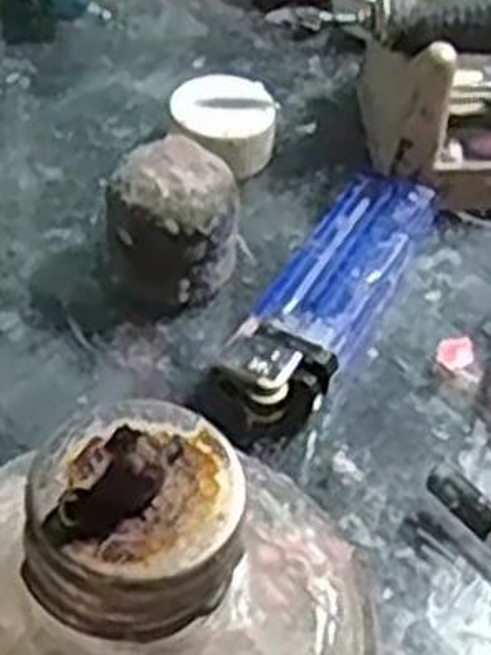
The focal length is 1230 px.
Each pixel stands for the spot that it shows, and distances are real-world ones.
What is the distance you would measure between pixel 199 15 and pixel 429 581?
0.207 meters

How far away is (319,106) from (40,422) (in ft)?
0.441

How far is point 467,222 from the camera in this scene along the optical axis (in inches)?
12.62

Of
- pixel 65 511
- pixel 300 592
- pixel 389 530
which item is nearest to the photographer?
pixel 65 511

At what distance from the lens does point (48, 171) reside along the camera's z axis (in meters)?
0.326

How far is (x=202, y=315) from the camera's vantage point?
29.4 cm

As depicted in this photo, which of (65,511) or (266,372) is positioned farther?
(266,372)

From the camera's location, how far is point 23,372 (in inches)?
10.92

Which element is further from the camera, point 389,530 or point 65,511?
point 389,530

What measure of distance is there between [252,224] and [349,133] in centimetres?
5.0

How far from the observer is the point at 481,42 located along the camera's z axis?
308 millimetres

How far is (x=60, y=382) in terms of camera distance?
0.276 meters

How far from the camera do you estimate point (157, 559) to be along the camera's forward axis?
0.525 feet

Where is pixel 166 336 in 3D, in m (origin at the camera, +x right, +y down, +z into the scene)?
(-0.018, 0.002, 0.287)

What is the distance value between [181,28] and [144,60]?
0.021m

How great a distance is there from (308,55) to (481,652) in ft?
0.646

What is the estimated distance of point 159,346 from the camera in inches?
11.17

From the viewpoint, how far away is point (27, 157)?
32.9cm

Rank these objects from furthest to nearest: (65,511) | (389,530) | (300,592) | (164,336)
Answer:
(164,336), (389,530), (300,592), (65,511)

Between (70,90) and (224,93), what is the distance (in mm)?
51

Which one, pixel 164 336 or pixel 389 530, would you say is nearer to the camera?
pixel 389 530

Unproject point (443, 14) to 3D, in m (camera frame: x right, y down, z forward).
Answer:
(0.050, -0.079, 0.305)

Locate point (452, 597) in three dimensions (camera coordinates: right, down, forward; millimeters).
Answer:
(40, 52, 244)
